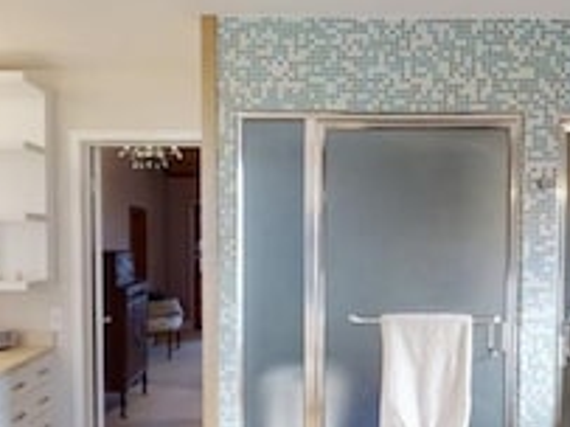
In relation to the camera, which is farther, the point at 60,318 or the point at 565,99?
the point at 60,318

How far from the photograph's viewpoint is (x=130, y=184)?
9.62 metres

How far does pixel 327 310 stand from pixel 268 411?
0.49m

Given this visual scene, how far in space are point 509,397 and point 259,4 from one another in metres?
1.86

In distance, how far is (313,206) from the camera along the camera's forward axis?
10.1 ft

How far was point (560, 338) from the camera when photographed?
302cm

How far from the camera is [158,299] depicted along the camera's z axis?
903 cm

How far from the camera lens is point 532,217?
9.91 feet

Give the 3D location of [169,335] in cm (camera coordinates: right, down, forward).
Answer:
(-138, 149, 889)

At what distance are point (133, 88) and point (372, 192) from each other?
60.4 inches

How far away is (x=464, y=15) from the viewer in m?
2.96

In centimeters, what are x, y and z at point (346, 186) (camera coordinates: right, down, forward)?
(25, -10, 308)

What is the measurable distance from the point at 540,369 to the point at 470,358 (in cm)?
29

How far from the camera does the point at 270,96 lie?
3.03 meters

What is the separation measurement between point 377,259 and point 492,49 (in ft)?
3.14

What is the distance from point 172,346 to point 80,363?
5.21m

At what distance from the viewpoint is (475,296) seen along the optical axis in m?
3.06

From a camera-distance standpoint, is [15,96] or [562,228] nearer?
[562,228]

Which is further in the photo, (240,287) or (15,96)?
(15,96)

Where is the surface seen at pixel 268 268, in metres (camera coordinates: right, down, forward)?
(-0.07, 0.24, 3.08)

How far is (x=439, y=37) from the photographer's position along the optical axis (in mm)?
3036
